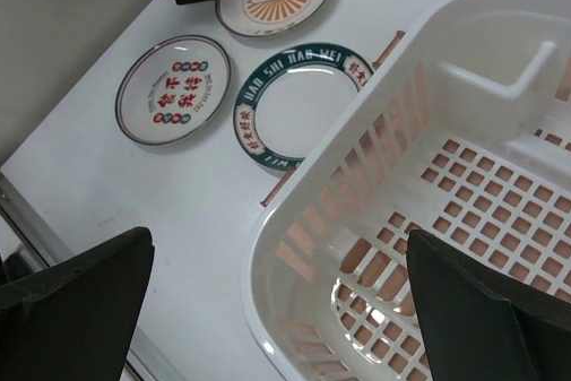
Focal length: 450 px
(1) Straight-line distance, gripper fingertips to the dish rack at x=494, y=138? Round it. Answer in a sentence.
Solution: It's 40cm.
